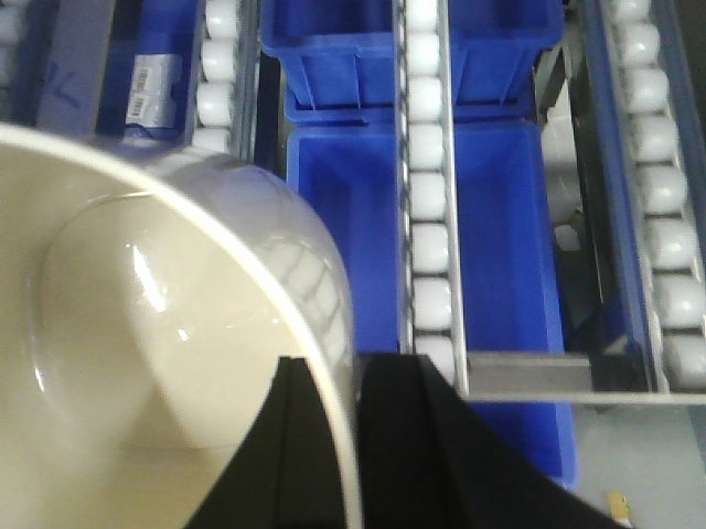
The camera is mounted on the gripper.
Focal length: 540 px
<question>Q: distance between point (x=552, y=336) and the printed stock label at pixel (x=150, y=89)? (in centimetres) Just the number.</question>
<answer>79.9</answer>
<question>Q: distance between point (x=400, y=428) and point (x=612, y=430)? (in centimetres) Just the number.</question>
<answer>108.2</answer>
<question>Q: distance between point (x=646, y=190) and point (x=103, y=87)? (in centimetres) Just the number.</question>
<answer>35.8</answer>
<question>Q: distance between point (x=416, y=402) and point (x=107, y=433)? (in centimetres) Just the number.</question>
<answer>12.0</answer>
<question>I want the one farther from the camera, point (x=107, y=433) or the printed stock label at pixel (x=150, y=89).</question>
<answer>printed stock label at pixel (x=150, y=89)</answer>
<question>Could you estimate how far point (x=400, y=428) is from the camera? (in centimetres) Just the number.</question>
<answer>8.9</answer>
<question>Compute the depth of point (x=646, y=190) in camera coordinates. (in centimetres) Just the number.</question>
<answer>35.1</answer>
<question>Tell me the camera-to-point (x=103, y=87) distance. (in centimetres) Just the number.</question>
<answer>35.9</answer>
